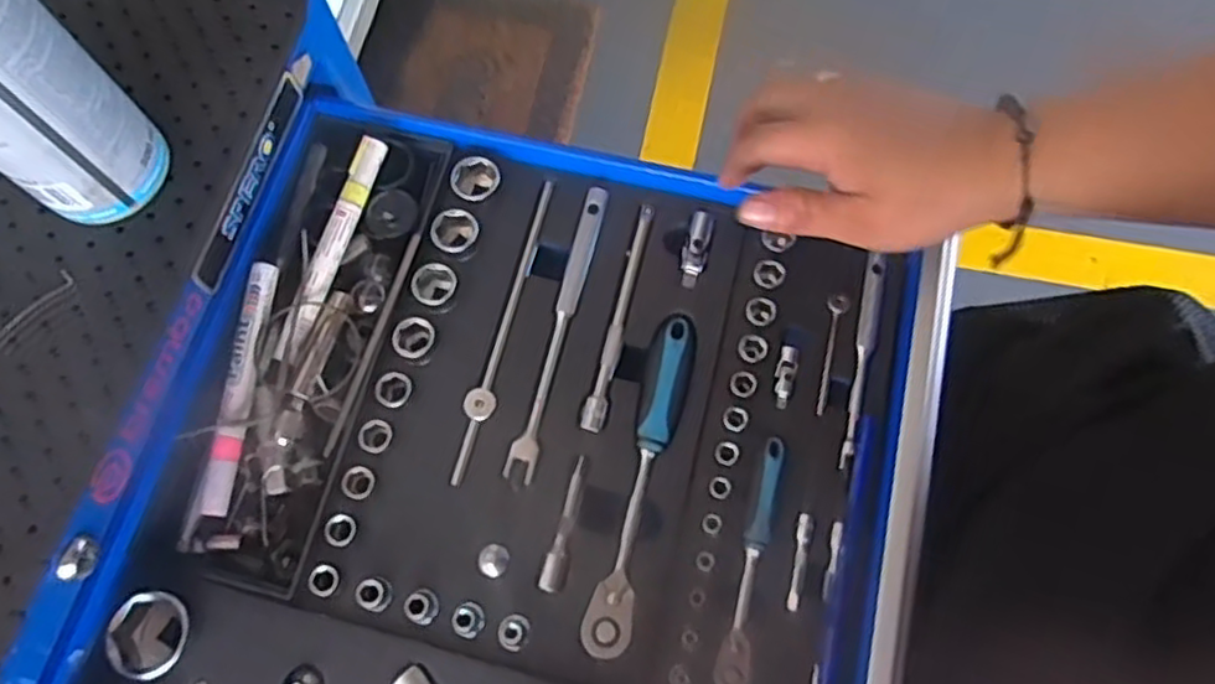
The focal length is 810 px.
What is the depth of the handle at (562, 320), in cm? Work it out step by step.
Opposite edges: (604, 188), (521, 478)
True size parallel to the image plane ≈ 17.6 cm
Apparent size = sqrt((604 - 521)^2 + (478 - 188)^2) = 302 px
Depth = focal length * true size / apparent size = 810 * 17.6 / 302 = 47.2 cm
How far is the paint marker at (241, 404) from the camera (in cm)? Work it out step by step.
Opposite edges: (267, 263), (209, 516)
True size parallel to the image plane ≈ 14.4 cm
Apparent size = sqrt((267 - 209)^2 + (516 - 263)^2) = 260 px
Depth = focal length * true size / apparent size = 810 * 14.4 / 260 = 44.9 cm
